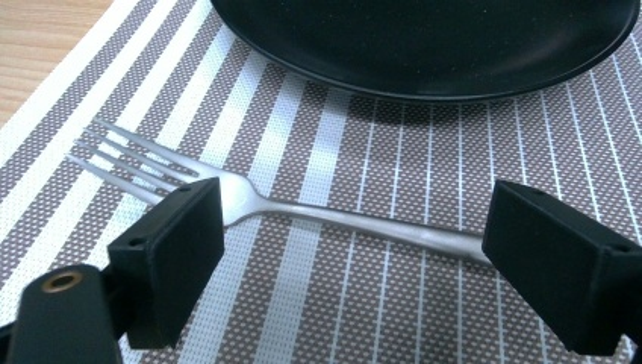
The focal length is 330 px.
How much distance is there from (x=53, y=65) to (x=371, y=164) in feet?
0.55

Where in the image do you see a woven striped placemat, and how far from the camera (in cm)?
(364, 302), 10.7 cm

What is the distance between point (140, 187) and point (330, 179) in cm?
7.4

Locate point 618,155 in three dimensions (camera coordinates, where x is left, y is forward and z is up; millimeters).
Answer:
(-122, 134, 11)

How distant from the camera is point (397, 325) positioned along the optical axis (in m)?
0.10

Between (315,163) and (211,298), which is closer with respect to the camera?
(211,298)

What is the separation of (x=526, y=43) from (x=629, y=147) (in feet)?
0.21

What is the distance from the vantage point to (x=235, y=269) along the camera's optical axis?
113 mm

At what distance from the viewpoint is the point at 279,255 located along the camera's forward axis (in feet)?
0.38

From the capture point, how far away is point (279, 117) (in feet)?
0.48

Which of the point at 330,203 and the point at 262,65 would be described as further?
the point at 262,65

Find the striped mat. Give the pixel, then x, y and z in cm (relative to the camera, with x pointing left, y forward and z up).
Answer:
(364, 152), at (-1.8, 13.7, 1.2)

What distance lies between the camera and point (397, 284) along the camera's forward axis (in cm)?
11.0

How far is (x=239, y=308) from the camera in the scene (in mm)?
107

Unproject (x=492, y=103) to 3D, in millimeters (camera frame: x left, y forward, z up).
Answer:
(-78, 149, 35)

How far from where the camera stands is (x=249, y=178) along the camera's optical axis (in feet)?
0.43

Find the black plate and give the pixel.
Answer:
(423, 46)

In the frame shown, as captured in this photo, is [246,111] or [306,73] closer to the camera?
[306,73]

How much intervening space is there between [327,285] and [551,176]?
0.10m

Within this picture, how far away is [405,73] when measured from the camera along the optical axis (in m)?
0.14

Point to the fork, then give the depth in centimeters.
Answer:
[303, 208], 11.9 centimeters
